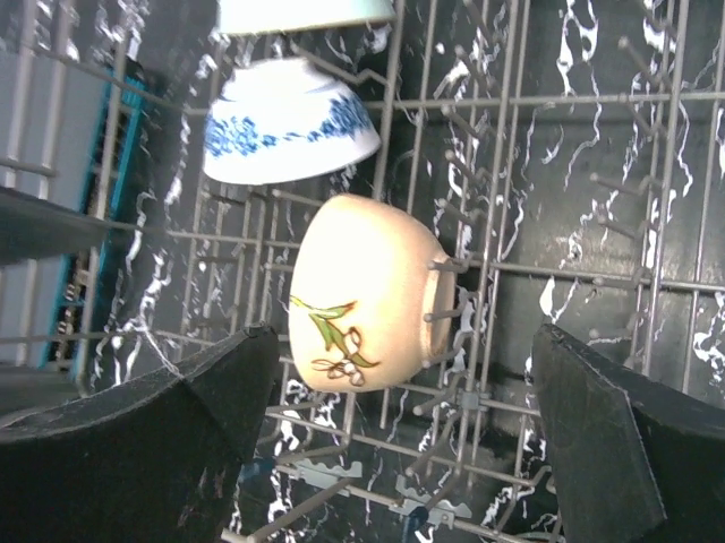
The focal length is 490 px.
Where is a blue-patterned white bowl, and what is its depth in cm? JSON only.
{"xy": [290, 130], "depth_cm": 28.2}
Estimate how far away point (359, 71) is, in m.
0.407
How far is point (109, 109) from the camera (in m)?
0.470
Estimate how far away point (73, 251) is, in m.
0.223
